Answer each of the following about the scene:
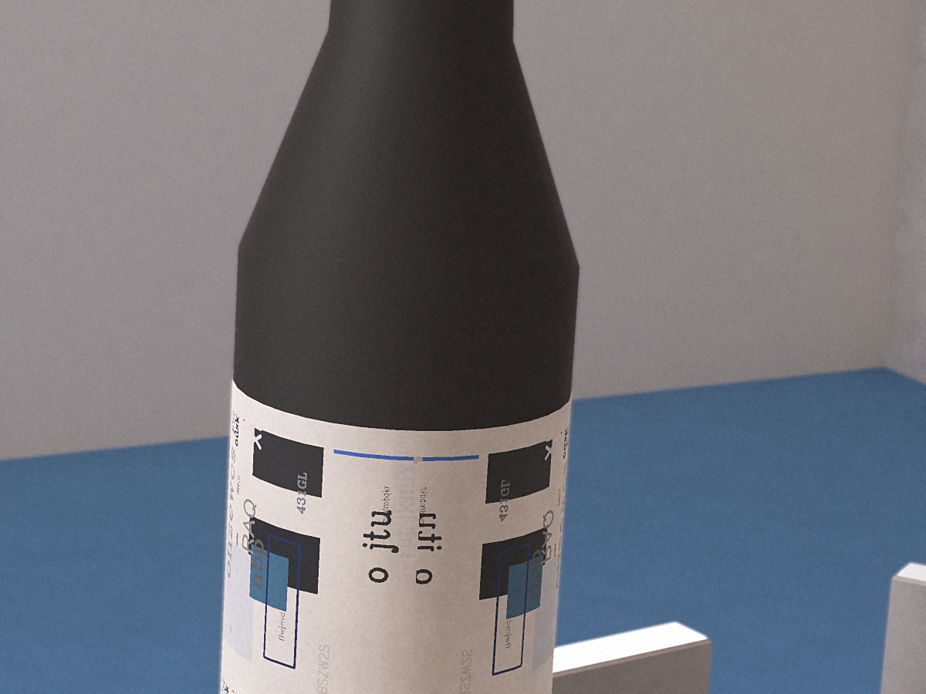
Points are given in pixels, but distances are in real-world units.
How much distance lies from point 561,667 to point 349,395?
23.5 cm

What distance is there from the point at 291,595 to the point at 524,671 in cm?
4.4

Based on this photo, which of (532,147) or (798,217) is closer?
(532,147)

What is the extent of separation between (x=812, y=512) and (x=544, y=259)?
12.341 ft

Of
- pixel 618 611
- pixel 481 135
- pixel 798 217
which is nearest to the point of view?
pixel 481 135

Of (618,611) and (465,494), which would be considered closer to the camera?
(465,494)

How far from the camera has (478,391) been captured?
51.5 centimetres

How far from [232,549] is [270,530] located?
0.015 m

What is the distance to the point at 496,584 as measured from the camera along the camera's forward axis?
527 mm

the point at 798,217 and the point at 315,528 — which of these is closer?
the point at 315,528

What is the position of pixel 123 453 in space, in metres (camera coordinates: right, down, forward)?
(-0.479, 0.151, 4.328)

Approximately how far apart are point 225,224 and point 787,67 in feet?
3.217

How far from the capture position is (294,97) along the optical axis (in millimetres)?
4356

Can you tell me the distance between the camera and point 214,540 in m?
3.984

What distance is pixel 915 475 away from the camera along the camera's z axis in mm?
4443

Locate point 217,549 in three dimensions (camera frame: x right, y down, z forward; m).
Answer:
(-0.316, 0.261, 3.949)

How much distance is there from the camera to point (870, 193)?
16.159 ft

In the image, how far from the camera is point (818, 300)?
4926 mm

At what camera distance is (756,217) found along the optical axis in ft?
15.821

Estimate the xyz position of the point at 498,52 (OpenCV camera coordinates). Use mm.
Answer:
(6, -50, 518)

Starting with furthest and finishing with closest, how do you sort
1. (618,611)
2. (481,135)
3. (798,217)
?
1. (798,217)
2. (618,611)
3. (481,135)

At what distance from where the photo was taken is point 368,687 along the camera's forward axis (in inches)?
20.70

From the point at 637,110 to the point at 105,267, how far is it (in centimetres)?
89.1
